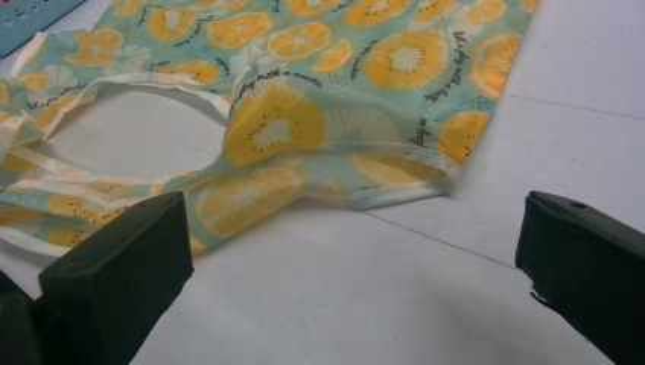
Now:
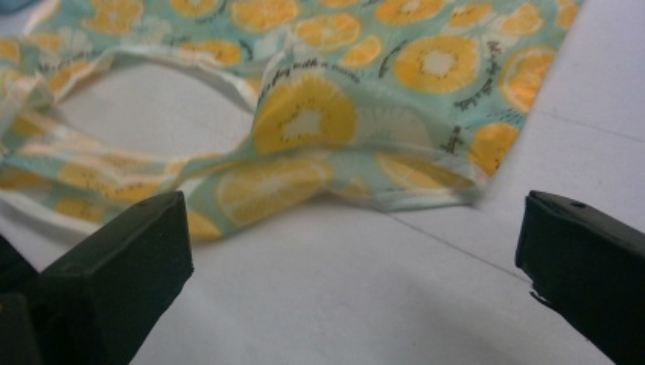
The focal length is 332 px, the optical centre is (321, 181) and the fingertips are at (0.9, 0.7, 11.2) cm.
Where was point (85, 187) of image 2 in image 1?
[73, 216]
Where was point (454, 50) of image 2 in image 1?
[421, 45]
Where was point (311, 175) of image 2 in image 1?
[285, 182]
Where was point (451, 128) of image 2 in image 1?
[417, 121]
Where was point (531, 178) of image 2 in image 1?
[505, 162]
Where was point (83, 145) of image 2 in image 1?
[71, 175]
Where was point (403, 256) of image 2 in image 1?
[383, 252]
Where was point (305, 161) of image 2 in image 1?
[280, 169]
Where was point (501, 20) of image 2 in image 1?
[465, 10]
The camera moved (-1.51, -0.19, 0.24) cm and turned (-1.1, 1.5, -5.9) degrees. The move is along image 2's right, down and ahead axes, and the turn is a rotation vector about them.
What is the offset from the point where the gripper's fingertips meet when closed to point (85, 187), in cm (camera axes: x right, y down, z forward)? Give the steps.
Same point in image 1: (73, 216)
Lens distortion: small
Without the rotation = (73, 216) rotated by (1.1, -1.5, 5.9) degrees = (57, 184)
Parallax in x = 57 − 85 = -28 px
Pixels from centre = 57 − 321 = -264 px
Depth = (focal length × move right − pixels from centre × move ahead) / parallax = (332 × (-1.51) − (-264) × 0.24) / (-28) = (-501.32 − (-63.36)) / (-28) = -437.96 / (-28) = 15.6 cm
Right of the camera = (x − centre x) × depth / focal length = (85 − 321) × 15.6 / 332 = -11.1 cm
Down from the camera = (y − centre y) × depth / focal length = (187 − 181) × 15.6 / 332 = 0.3 cm
From the fingertips = (right, down, depth) − fingertips = (-11.1, 0.3, 15.6) − (0.9, 0.7, 11.2) = (-12.0, -0.4, 4.4) cm
Between the fingers? no
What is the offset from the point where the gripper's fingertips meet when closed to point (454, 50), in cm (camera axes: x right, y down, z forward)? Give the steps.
Same point in image 1: (421, 45)
Lens distortion: small
Without the rotation = (421, 45) rotated by (1.1, -1.5, 5.9) degrees = (426, 49)
Parallax in x = 426 − 454 = -28 px
Pixels from centre = 426 − 321 = 105 px
Depth = (focal length × move right − pixels from centre × move ahead) / parallax = (332 × (-1.51) − 105 × 0.24) / (-28) = (-501.32 − 25.2) / (-28) = -526.52 / (-28) = 18.8 cm
Right of the camera = (x − centre x) × depth / focal length = (454 − 321) × 18.8 / 332 = 7.5 cm
Down from the camera = (y − centre y) × depth / focal length = (50 − 181) × 18.8 / 332 = -7.4 cm
From the fingertips = (right, down, depth) − fingertips = (7.5, -7.4, 18.8) − (0.9, 0.7, 11.2) = (6.6, -8.1, 7.6) cm
Between the fingers? no
